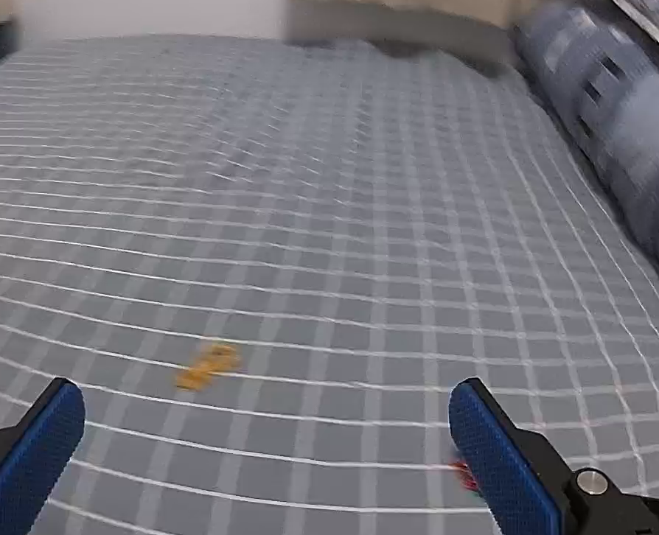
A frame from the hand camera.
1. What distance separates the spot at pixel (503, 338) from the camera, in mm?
427 millimeters
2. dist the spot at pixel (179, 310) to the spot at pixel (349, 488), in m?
0.233 meters
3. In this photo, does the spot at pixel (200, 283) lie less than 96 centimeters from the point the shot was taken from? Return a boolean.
True
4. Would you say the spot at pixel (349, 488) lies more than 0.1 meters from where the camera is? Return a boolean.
True
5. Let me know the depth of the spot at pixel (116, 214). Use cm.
53.7 centimeters
